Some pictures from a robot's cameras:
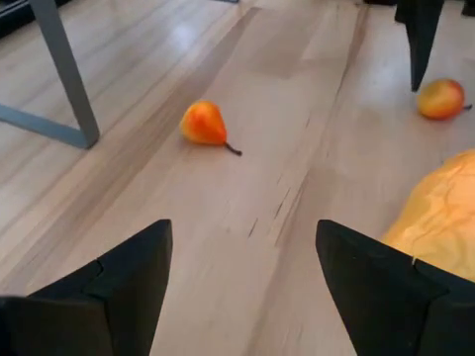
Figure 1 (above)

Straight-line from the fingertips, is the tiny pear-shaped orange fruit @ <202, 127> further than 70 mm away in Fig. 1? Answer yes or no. yes
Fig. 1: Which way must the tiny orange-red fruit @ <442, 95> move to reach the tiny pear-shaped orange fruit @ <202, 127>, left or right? left
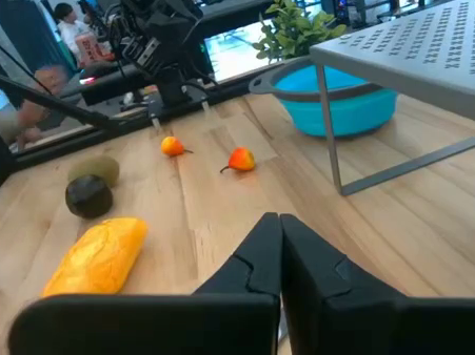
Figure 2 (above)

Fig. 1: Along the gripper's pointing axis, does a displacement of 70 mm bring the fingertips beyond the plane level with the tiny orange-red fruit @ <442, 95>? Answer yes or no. no
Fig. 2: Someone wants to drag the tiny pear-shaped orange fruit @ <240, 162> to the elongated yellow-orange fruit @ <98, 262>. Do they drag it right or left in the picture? left
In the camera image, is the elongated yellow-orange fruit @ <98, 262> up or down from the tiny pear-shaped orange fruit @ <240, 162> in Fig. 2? down
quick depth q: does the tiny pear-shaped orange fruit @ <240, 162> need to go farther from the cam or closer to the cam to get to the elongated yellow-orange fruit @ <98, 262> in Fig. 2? closer
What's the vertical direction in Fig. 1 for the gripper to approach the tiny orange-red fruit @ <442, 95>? up
